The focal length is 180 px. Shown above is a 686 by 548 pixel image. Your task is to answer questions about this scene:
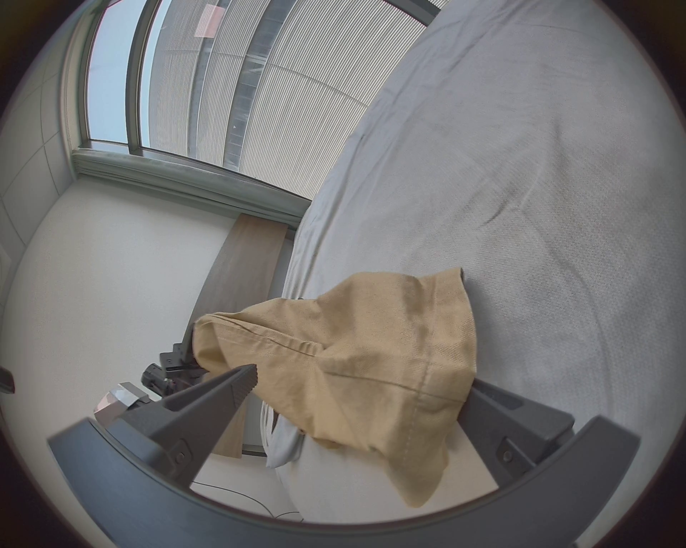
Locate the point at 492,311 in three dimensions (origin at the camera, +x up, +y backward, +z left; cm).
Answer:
(-2.6, -10.8, -10.7)

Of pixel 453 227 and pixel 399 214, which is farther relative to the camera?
pixel 399 214

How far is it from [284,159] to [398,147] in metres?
1.103

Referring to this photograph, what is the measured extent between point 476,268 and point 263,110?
133.3 centimetres

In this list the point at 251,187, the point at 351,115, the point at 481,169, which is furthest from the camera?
the point at 251,187

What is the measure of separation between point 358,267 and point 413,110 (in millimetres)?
341

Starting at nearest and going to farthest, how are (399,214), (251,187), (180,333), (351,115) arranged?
(399,214)
(180,333)
(351,115)
(251,187)

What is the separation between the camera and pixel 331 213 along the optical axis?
0.576 meters

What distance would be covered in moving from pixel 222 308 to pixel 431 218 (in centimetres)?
108.6

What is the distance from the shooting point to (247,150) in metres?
1.035

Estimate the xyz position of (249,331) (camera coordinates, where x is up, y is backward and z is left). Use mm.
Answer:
(-72, -216, 119)

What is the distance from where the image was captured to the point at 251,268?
3.634 feet

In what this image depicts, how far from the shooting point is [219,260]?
3.412ft

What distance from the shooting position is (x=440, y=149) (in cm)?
19.4

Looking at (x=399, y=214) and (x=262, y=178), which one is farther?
(x=262, y=178)

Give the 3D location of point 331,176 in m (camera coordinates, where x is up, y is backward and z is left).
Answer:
(0.516, -0.899, 0.059)

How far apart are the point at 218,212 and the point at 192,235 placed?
0.281 meters

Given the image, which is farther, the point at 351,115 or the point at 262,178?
the point at 262,178

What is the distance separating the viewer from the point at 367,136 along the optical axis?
519 millimetres

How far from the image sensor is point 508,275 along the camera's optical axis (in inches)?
4.04

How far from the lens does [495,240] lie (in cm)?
11.7

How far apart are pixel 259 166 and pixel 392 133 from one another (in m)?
1.157

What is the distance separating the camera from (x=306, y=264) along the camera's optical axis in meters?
0.700
